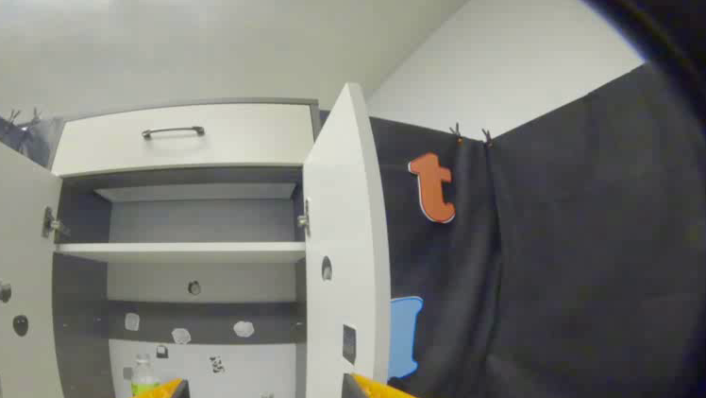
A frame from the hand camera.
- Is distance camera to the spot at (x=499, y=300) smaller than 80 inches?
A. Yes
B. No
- A
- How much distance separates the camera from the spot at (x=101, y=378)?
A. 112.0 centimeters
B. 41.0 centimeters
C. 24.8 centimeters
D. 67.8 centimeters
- B
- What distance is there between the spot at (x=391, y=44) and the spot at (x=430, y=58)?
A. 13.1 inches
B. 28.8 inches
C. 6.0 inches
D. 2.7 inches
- A
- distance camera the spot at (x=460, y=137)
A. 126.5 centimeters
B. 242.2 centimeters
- A
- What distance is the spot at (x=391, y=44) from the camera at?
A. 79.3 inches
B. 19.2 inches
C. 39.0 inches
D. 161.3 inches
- A
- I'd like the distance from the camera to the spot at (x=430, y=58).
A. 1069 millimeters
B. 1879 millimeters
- B
